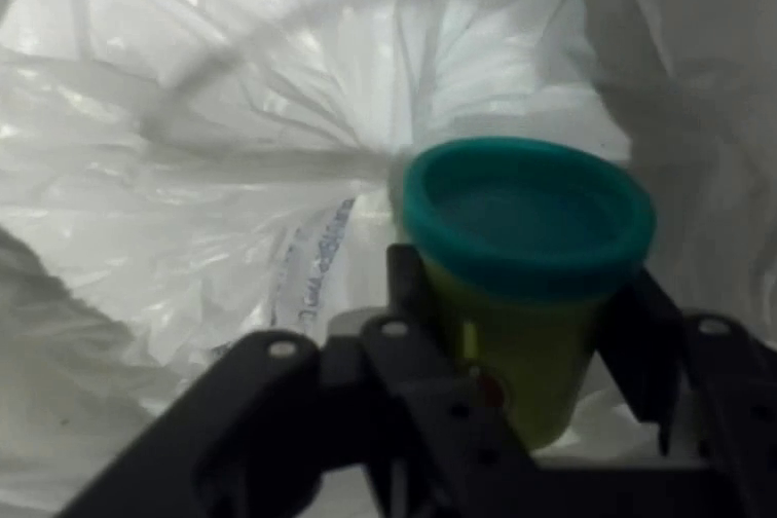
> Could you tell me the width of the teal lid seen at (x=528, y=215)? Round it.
5 centimeters
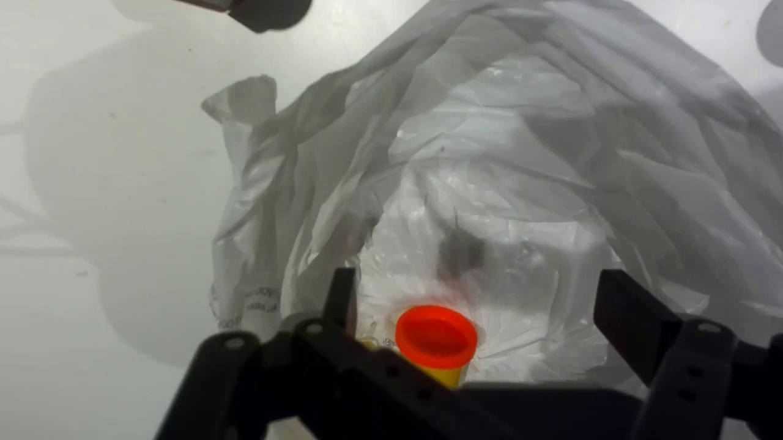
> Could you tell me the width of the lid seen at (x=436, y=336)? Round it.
5 centimeters
